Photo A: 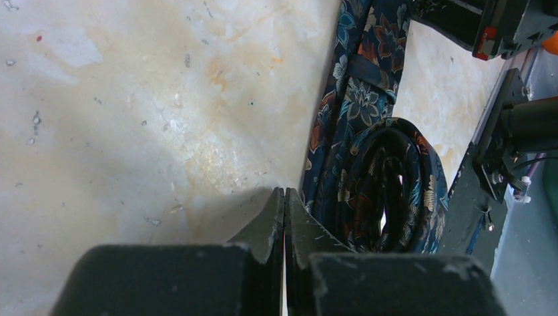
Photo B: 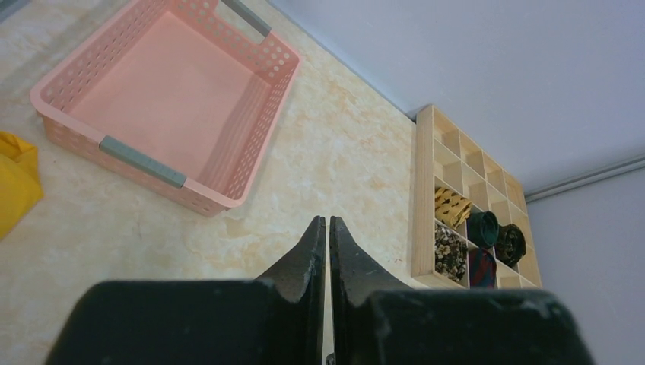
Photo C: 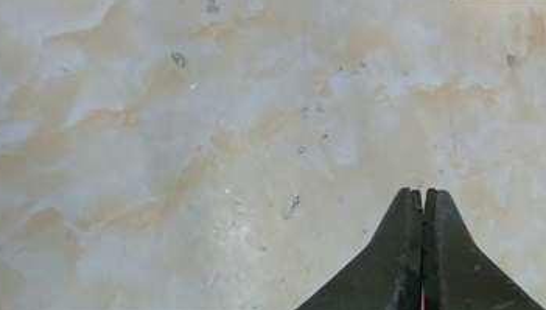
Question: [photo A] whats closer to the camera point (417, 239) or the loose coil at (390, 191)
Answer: point (417, 239)

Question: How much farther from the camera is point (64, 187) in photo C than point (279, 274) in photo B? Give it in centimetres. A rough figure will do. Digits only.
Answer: 14

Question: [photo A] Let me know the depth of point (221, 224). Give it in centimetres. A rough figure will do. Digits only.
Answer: 14

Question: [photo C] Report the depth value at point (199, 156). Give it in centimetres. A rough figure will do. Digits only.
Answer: 25

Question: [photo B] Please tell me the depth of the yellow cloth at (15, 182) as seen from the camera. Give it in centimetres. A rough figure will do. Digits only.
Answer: 28

